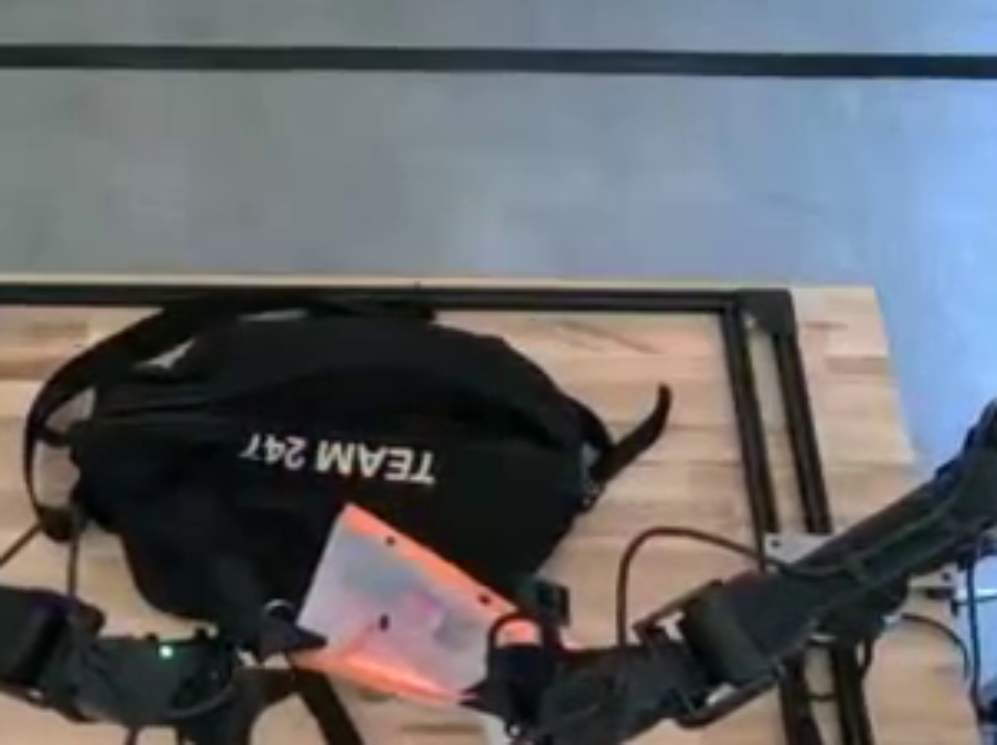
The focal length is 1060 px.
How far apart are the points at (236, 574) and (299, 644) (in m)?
0.089
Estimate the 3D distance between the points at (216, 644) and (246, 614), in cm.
6.1
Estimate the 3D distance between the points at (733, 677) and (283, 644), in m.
0.338
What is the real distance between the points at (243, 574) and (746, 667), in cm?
36.6
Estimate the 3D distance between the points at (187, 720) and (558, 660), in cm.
28.5
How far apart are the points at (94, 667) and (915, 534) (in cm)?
54.6
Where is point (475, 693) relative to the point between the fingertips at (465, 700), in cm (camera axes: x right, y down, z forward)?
0.6, -0.9, -1.7
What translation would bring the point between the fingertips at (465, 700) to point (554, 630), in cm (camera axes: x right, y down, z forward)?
6.7, -6.7, -4.5
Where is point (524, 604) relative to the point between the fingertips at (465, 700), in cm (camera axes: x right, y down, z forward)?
4.2, -8.9, -5.5
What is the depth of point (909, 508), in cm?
68.0
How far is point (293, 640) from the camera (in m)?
0.854
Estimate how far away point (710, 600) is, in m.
0.721
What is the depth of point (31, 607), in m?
0.775
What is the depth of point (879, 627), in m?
0.911
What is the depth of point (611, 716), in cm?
69.3
